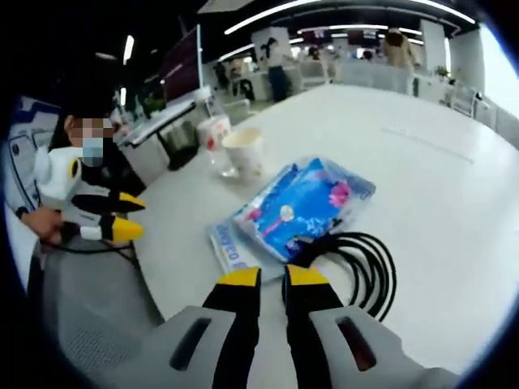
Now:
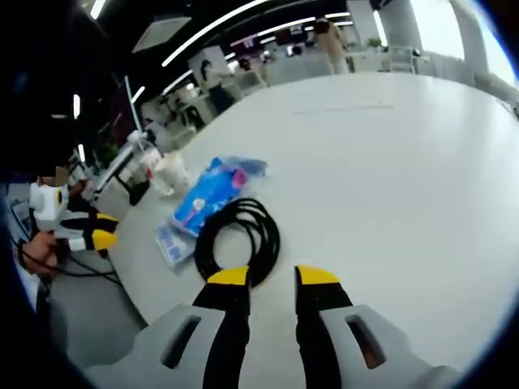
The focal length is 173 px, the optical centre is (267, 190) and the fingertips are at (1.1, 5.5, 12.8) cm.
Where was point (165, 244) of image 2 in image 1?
[227, 253]
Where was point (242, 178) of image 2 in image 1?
[344, 196]
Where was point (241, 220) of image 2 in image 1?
[346, 254]
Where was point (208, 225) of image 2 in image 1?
[304, 252]
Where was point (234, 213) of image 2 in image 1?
[340, 244]
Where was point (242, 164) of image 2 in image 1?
[348, 179]
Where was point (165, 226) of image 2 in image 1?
[225, 224]
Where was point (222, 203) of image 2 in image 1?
[319, 222]
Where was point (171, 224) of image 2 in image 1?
[236, 224]
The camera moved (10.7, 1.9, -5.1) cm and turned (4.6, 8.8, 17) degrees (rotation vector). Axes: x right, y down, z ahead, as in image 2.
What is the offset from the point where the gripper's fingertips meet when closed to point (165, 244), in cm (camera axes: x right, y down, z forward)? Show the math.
Same point in image 1: (227, 253)
Lens distortion: too large to triangulate
Estimated depth: about 22.1 cm
Right of the camera: about -15.5 cm
Down from the camera: about 8.2 cm
Offset = (right, down, depth) - fingertips = (-15.5, 8.2, 22.1) - (1.1, 5.5, 12.8) = (-16.6, 2.7, 9.3) cm
Would closing now pinch that exact spot? no
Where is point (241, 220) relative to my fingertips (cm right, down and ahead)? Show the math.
Same point in image 1: (346, 254)
Lens distortion: too large to triangulate
Estimated depth: about 21.5 cm
Right of the camera = (x - centre x) * depth / focal length = (241 - 267) * 21.5 / 173 = -3.2 cm
Down from the camera = (y - centre y) * depth / focal length = (220 - 190) * 21.5 / 173 = 3.7 cm
Offset = (right, down, depth) - fingertips = (-3.2, 3.7, 21.5) - (1.1, 5.5, 12.8) = (-4.3, -1.8, 8.7) cm
Would closing now pinch that exact spot? no
